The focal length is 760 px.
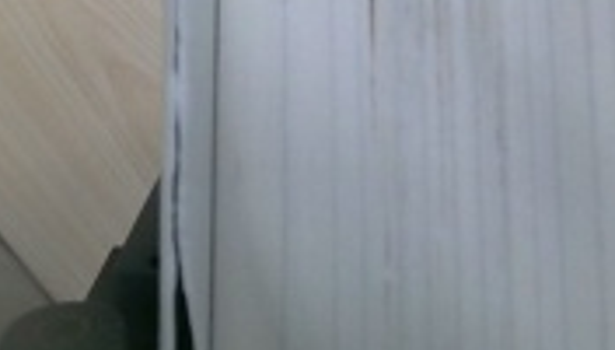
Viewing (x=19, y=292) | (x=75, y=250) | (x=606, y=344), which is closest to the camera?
(x=606, y=344)

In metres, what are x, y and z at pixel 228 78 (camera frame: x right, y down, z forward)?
(-0.007, -0.009, 0.072)

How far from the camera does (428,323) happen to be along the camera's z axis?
69mm

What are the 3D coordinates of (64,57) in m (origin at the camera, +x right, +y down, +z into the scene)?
(-0.092, -0.044, 0.287)

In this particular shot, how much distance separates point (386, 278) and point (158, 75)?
0.230 meters

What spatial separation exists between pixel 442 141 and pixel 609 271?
1.9 centimetres

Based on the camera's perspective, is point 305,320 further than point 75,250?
No

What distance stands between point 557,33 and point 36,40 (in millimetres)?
254

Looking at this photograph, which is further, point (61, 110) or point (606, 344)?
point (61, 110)

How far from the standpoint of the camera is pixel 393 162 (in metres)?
0.070

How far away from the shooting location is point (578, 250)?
6.8 centimetres

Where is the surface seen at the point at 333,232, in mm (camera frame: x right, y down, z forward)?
(2, 5, 70)

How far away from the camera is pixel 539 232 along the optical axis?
0.069m

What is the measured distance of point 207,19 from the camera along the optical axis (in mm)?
72

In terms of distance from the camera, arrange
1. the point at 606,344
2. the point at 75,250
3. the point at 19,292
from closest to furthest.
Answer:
the point at 606,344
the point at 75,250
the point at 19,292

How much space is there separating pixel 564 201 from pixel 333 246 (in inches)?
0.84

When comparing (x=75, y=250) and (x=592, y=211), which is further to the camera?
(x=75, y=250)

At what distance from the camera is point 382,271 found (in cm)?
6.9

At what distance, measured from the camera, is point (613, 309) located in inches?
2.66

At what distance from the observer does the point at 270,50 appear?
7.2 centimetres

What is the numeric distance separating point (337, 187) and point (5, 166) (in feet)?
0.796

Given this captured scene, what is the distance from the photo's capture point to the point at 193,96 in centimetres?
7.2
